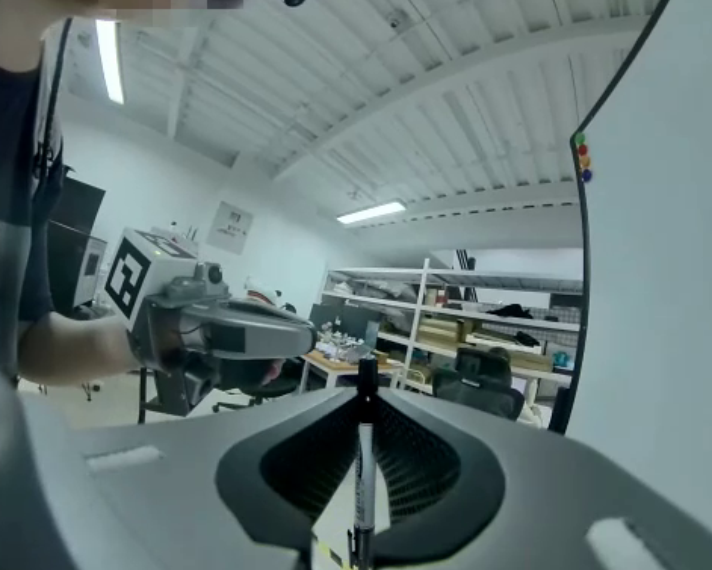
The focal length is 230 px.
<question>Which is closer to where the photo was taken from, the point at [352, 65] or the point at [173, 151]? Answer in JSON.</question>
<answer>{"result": "point at [352, 65]"}</answer>
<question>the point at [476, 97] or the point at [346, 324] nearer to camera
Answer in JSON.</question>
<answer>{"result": "point at [476, 97]"}</answer>
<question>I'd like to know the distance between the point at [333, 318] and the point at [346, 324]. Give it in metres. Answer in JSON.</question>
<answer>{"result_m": 0.30}</answer>
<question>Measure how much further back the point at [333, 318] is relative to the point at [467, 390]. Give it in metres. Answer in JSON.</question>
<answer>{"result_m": 1.91}</answer>
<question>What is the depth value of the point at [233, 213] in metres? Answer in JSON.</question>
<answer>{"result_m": 2.59}</answer>
